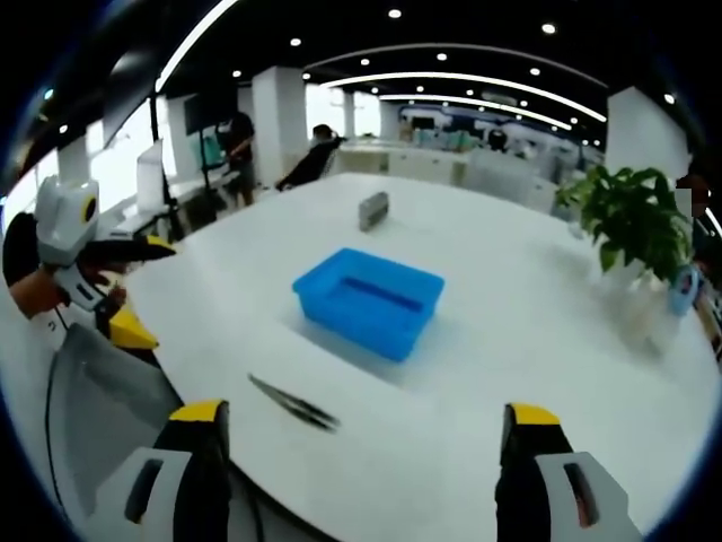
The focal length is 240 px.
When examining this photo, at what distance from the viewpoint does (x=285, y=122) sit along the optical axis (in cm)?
276.6

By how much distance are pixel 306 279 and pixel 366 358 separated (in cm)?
13.2

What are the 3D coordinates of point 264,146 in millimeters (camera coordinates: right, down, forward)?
(-1455, -2061, 2859)

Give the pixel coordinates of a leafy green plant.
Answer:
(632,220)

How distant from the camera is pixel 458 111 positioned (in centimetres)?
327.0

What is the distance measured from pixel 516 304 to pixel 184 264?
2.333 feet

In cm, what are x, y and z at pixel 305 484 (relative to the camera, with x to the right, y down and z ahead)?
(-5.3, 17.8, 15.7)

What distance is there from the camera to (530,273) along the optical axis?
0.42 metres

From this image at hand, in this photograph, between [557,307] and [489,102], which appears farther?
[489,102]

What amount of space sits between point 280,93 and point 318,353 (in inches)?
146.36

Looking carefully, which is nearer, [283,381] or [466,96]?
[283,381]

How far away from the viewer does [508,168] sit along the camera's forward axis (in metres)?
1.16

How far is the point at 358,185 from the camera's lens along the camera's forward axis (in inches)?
36.45

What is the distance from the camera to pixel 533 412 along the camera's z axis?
77 mm

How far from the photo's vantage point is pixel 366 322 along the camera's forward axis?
10.07 inches

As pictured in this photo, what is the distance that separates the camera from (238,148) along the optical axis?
1.71 m

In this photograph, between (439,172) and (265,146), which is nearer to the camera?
(439,172)

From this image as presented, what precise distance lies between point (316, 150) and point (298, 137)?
6.398 ft
